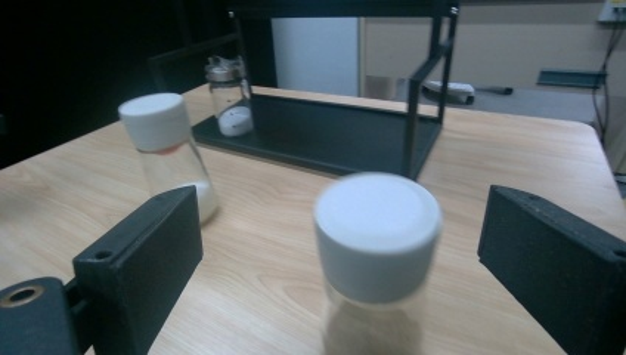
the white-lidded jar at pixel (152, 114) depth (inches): 9.5
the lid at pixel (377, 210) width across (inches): 1.6
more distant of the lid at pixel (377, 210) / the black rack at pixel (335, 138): black rack
